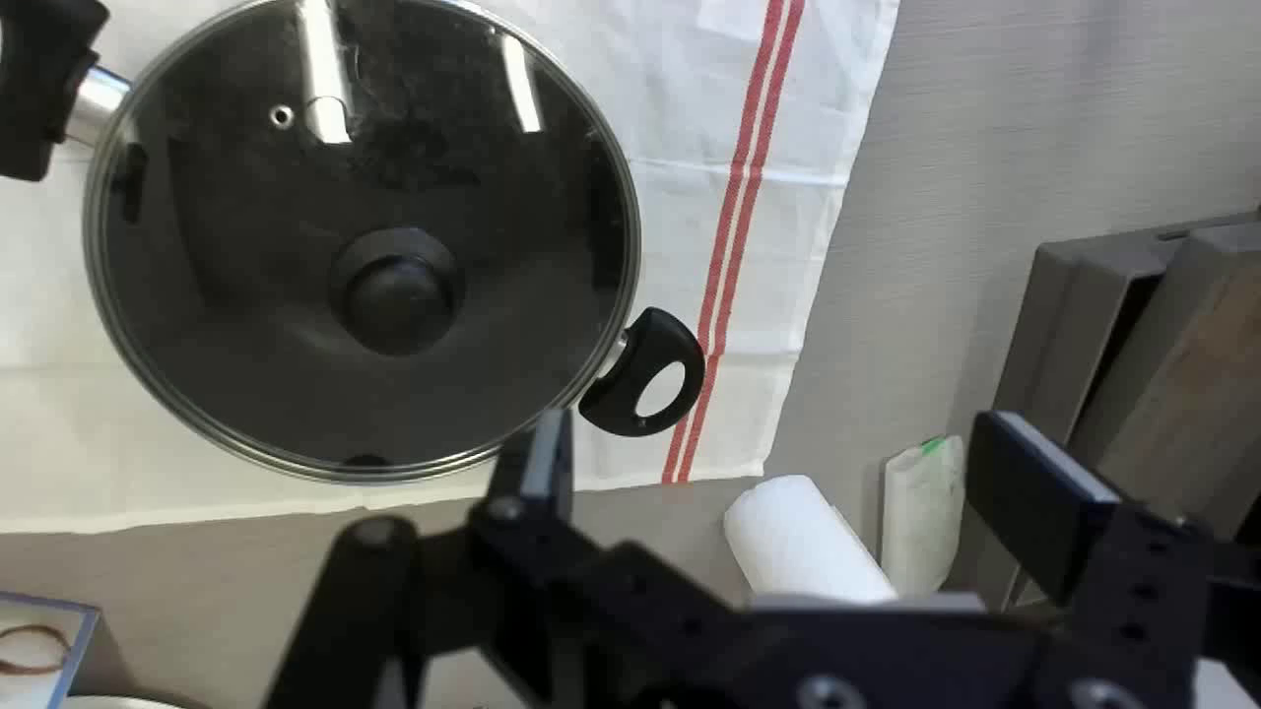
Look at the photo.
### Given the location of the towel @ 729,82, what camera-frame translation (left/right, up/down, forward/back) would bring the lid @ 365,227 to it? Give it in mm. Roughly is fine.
right by 179; up by 119; forward by 145

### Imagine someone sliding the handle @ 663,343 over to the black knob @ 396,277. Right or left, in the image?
left

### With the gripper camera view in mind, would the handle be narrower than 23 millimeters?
no

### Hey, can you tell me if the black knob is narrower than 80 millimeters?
yes

